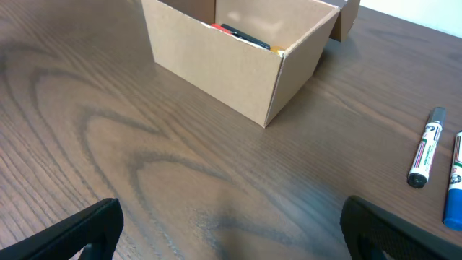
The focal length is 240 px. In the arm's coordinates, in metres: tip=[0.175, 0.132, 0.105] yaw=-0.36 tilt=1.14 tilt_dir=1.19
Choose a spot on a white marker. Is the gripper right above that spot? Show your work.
White marker: pixel (419, 172)
Spot straight below the gripper: below the picture
Error right in the picture ≈ 0.199 m
Error up in the picture ≈ 0.085 m
Picture right, in the arm's axes = (cos(yaw), sin(yaw)) = (cos(-0.36), sin(-0.36)) = (0.936, -0.352)
Picture up, in the arm's axes = (-sin(yaw), cos(yaw)) = (0.352, 0.936)
Move = error right · picture right + error up · picture up = 0.199 · (0.936, -0.352) + 0.085 · (0.352, 0.936) = (0.216, 0.010) m
Goal = tip + move = (0.175, 0.132) + (0.216, 0.010) = (0.391, 0.142) m
Length of the move = √(0.216² + 0.010²) = 0.216 m
Lined up (within 0.02 m)? 0.216 ≥ 0.02, so no
